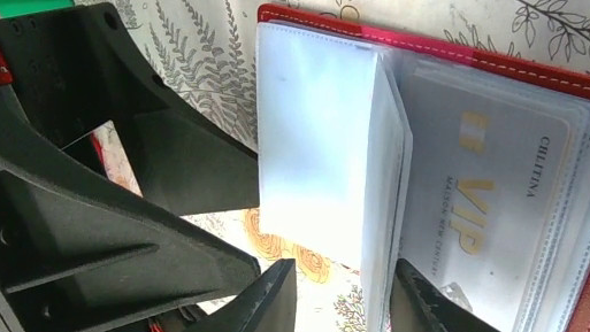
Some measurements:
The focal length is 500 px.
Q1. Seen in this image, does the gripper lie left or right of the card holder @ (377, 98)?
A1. left

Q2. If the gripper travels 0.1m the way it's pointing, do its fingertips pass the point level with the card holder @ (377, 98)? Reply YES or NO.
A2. YES

